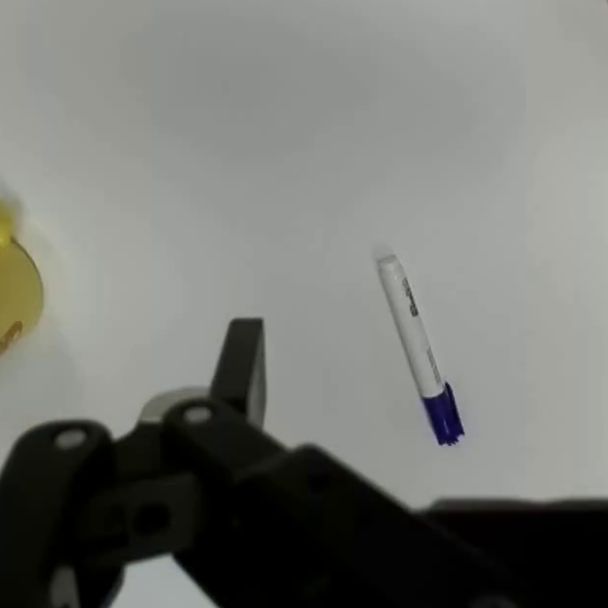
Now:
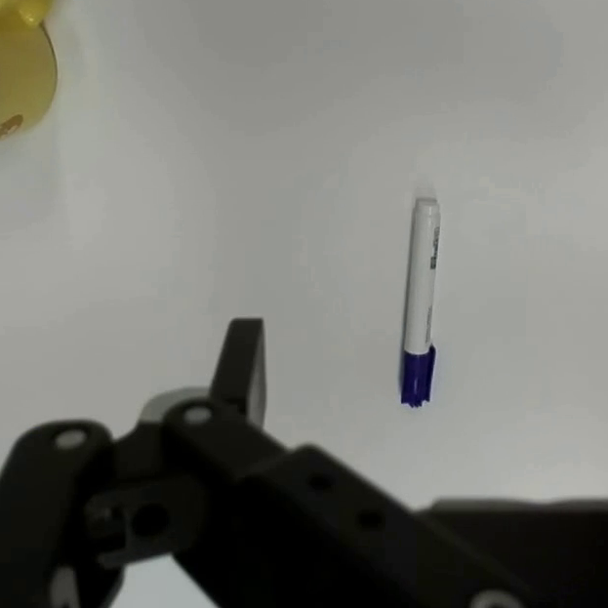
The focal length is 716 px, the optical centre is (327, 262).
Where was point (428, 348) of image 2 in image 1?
[443, 388]
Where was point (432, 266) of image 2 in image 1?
[415, 314]
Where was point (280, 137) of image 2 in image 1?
[241, 254]
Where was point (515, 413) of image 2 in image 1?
[549, 416]
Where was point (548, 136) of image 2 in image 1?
[466, 164]
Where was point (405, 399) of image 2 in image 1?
[441, 440]
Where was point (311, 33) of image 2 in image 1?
[232, 159]
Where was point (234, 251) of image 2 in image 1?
hidden
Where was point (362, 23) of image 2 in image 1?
[270, 135]
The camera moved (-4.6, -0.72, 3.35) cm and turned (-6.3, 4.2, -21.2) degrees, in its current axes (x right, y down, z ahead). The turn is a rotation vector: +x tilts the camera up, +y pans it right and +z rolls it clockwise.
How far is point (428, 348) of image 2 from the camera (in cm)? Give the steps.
Match in image 1: (443, 388)
Lens distortion: small
Corrected for the turn = (443, 388) rotated by (6.3, -4.2, 21.2) degrees = (352, 332)
Shift in x = 352 - 428 = -76 px
Pixels from centre = 352 - 327 = 25 px
Depth = (focal length * move right - pixels from centre * move ahead) / shift = (716 * (-4.6) - 25 * 3.35) / (-76) = (-3293.6 - 83.75) / (-76) = -3377.35 / (-76) = 44.4 cm
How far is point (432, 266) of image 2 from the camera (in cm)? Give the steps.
Match in image 1: (415, 314)
Lens distortion: small
Corrected for the turn = (415, 314) rotated by (6.3, -4.2, 21.2) degrees = (353, 255)
Shift in x = 353 - 432 = -79 px
Pixels from centre = 353 - 327 = 26 px
Depth = (focal length * move right - pixels from centre * move ahead) / shift = (716 * (-4.6) - 26 * 3.35) / (-79) = (-3293.6 - 87.1) / (-79) = -3380.7 / (-79) = 42.8 cm
